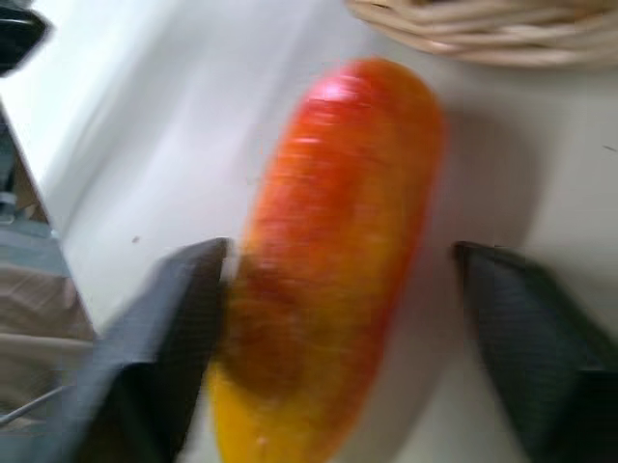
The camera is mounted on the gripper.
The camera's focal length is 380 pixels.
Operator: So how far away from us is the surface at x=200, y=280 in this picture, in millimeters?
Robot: It's roughly 75 millimeters from the lens.
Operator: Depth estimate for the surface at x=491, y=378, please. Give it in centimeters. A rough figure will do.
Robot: Roughly 8 centimeters.
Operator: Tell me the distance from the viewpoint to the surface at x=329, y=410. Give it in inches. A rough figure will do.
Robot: 3 inches, roughly.
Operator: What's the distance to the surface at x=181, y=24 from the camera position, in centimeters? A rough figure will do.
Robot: Roughly 24 centimeters.
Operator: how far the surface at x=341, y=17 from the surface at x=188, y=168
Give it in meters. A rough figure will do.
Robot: It's about 0.10 meters.
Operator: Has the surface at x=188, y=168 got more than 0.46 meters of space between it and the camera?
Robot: No.
